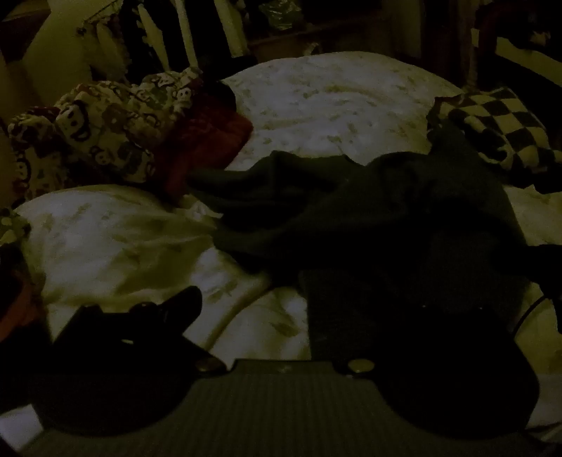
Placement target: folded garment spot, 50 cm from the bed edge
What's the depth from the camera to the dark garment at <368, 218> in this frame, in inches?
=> 10.0
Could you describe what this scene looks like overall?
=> This is a dimly lit view of rumpled, pale bedding with a dark piece of clothing spread across it. Patterned, cushion-like items sit to either side, and fabric hangs in the background. The dark shape of the gripper fills the bottom of the view.
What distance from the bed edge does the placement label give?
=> 50 cm
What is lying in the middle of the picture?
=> It is a dark piece of clothing, spread out with creases in it.
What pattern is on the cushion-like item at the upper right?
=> A dark and light check
